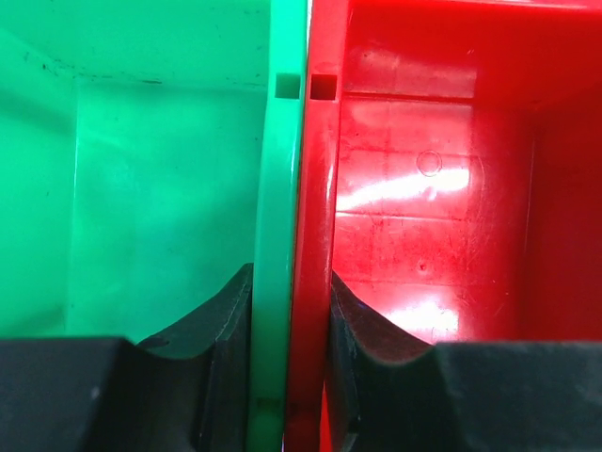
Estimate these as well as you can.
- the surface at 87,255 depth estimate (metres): 0.187
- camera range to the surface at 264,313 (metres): 0.093
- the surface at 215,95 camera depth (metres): 0.189
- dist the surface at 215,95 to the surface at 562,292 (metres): 0.199
